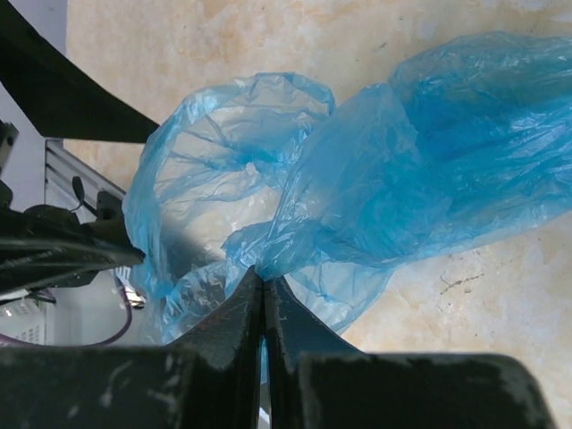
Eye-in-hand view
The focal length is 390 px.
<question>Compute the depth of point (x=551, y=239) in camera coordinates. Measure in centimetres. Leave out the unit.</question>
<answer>22.6</answer>
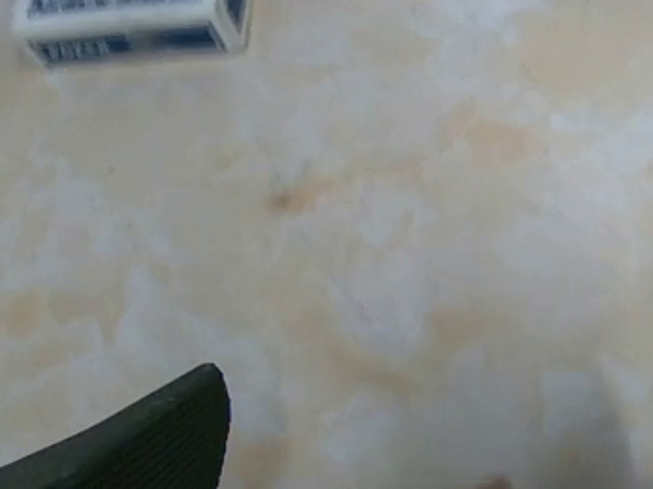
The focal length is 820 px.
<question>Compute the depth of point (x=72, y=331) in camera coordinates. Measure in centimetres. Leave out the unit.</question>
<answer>22.5</answer>
